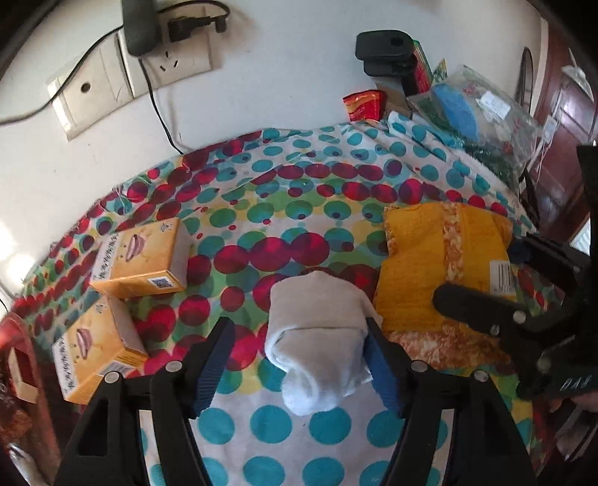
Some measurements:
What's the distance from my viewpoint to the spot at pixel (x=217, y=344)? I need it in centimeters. about 9.0cm
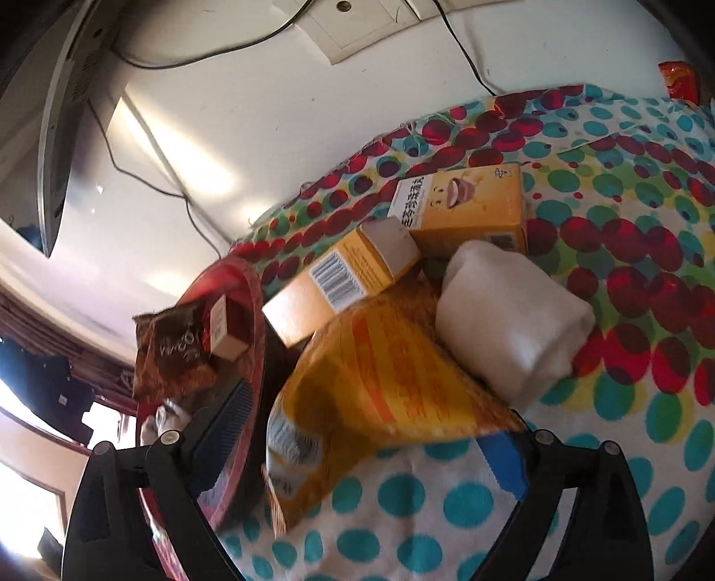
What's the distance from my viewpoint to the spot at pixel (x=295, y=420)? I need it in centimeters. about 9.0cm
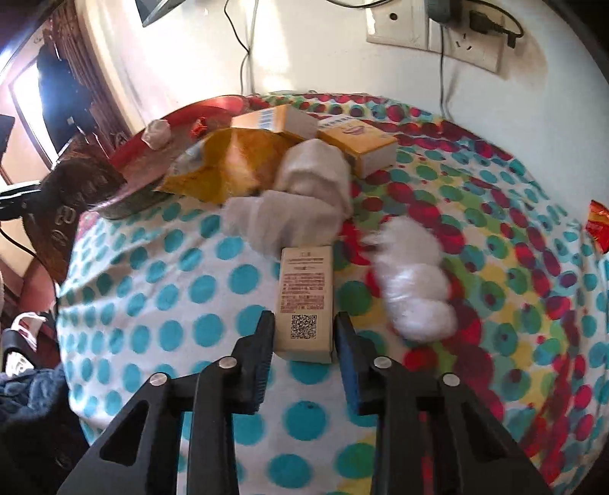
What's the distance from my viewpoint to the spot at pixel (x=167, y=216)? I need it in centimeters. about 22.0cm
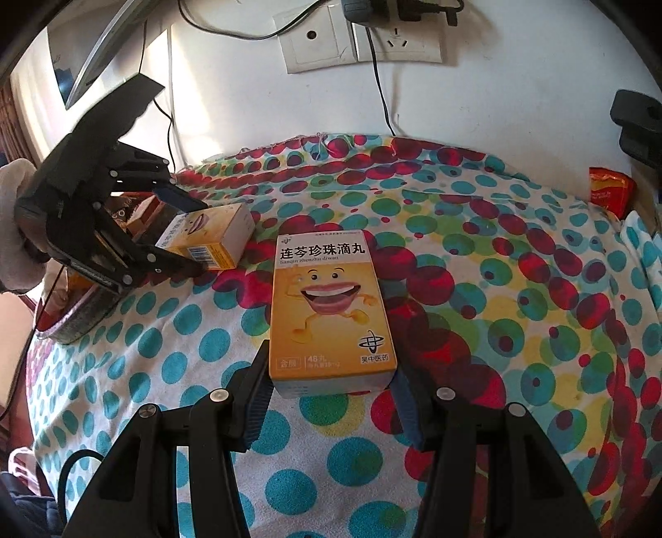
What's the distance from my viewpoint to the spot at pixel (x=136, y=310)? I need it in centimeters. about 18.3cm
